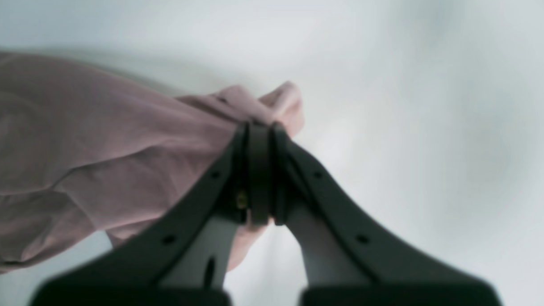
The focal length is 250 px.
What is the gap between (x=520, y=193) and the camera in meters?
0.212

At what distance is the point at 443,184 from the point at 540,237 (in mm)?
83

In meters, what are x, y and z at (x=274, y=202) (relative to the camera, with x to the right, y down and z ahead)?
(0.001, 0.020, 0.101)

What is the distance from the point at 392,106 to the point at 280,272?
0.200m

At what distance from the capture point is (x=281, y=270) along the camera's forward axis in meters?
0.244

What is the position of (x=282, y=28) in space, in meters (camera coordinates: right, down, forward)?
(0.011, -0.136, 0.267)

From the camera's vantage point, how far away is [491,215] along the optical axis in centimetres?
21.4

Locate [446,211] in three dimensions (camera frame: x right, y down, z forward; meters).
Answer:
(0.156, 0.053, 0.221)

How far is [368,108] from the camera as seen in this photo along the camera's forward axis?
0.250 meters

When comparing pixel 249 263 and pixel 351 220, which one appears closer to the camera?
pixel 351 220

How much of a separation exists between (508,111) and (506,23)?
0.089 meters

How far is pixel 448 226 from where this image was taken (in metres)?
0.219

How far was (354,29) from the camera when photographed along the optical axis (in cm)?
25.9

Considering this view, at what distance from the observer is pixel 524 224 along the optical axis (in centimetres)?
20.8

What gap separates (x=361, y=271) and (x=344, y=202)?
0.075 feet

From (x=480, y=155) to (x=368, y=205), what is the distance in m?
0.108

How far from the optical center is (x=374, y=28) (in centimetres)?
25.7

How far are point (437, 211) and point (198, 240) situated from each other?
23.5 cm

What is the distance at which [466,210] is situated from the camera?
21.8 centimetres

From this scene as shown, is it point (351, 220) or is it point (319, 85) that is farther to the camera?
point (319, 85)
